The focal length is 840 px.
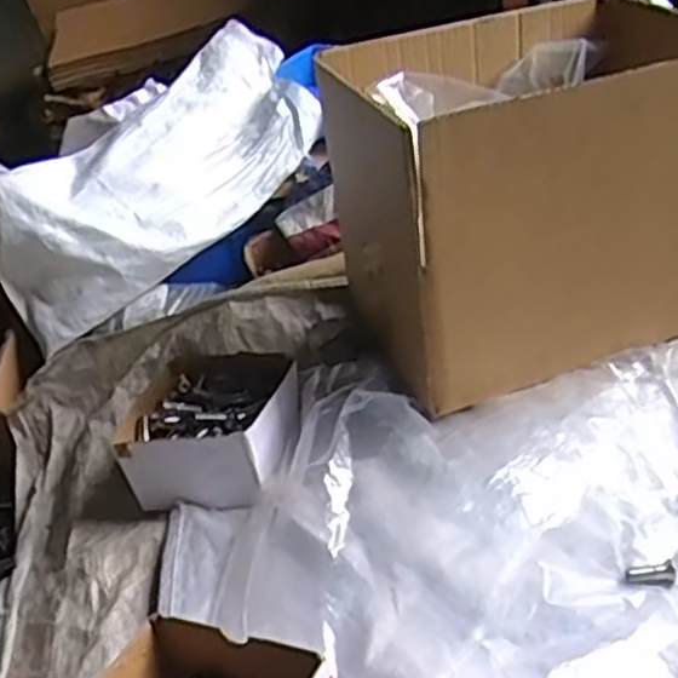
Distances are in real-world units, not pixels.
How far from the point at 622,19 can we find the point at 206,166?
20.83 inches

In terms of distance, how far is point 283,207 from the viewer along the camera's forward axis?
3.520ft

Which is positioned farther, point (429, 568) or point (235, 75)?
point (235, 75)

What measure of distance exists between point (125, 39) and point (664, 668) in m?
2.382

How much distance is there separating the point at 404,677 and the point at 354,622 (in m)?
0.059

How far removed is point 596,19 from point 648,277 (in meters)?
0.283

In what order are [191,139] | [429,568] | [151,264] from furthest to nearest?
1. [191,139]
2. [151,264]
3. [429,568]

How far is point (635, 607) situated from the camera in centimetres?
57.9

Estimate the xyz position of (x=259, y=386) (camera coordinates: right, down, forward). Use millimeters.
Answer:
(-76, 47, 817)

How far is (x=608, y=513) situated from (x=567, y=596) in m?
0.104

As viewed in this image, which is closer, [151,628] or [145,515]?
[151,628]

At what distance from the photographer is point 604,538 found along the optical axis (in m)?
0.645

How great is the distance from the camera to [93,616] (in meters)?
0.703

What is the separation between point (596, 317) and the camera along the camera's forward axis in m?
0.797

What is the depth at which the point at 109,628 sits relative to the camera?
26.99 inches

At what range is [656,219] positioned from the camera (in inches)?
29.32

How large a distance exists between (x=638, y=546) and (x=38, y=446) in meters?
0.672

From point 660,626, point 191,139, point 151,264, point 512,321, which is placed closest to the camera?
point 660,626

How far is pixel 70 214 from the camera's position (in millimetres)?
1006

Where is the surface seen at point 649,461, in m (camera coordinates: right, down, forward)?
(0.260, 0.103, 0.688)

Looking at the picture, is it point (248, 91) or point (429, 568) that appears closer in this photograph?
point (429, 568)

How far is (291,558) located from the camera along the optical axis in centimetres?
66.9

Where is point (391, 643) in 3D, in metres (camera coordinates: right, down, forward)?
(0.037, 0.215, 0.584)
